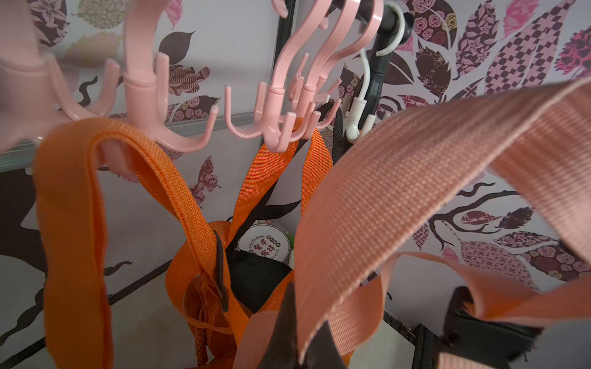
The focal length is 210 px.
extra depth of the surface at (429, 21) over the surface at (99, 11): 0.115 m
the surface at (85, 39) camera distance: 0.345 m
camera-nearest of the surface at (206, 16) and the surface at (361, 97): the surface at (361, 97)
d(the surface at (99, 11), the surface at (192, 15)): 0.167 m
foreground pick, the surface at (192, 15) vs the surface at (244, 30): the surface at (192, 15)
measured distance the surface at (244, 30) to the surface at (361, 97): 0.491 m
